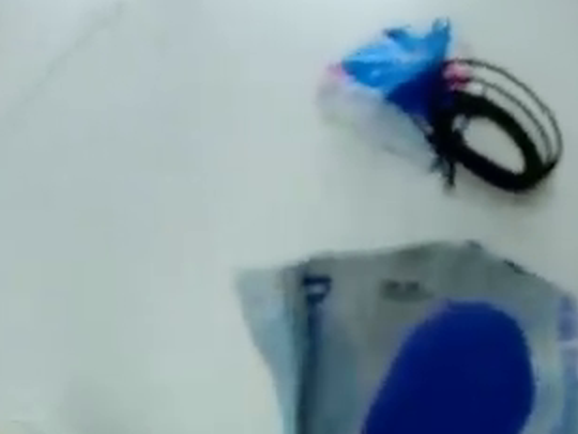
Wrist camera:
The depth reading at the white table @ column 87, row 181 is 26.0 cm.
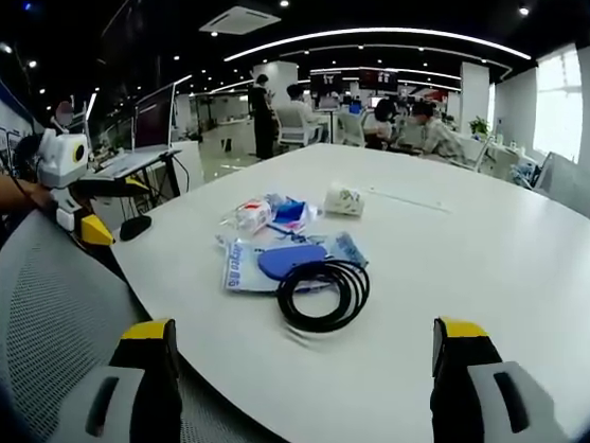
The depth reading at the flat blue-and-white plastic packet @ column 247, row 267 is 33.8 cm.
